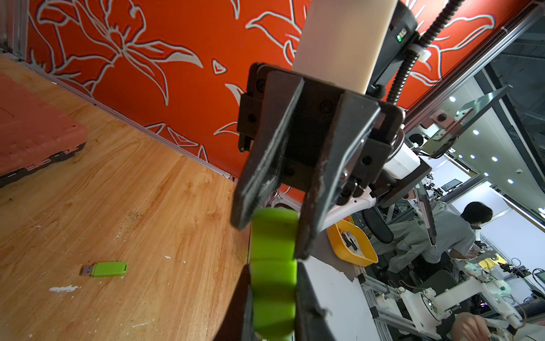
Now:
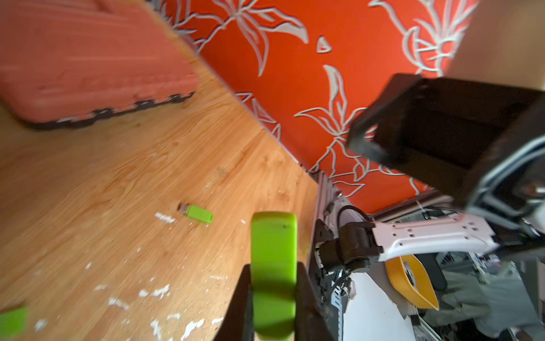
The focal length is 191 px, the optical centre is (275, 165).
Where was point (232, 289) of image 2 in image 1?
[161, 328]
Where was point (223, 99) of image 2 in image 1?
[128, 139]
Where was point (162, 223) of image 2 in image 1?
[62, 294]
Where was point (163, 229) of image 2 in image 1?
[63, 301]
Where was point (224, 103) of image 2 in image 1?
[130, 142]
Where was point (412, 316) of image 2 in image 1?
[359, 276]
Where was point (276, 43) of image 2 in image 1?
[172, 72]
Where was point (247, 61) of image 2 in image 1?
[149, 94]
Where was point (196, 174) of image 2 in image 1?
[101, 229]
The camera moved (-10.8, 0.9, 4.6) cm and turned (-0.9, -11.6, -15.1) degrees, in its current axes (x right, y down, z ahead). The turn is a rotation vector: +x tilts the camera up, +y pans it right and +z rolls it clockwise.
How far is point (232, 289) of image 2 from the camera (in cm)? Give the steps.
Same point in image 1: (161, 328)
Lens distortion: small, but non-square pixels can throw off triangulation
Depth: about 30.5 cm
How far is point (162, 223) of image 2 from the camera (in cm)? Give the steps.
Same point in image 1: (62, 294)
Lens distortion: small, but non-square pixels can throw off triangulation
Depth: about 28.3 cm
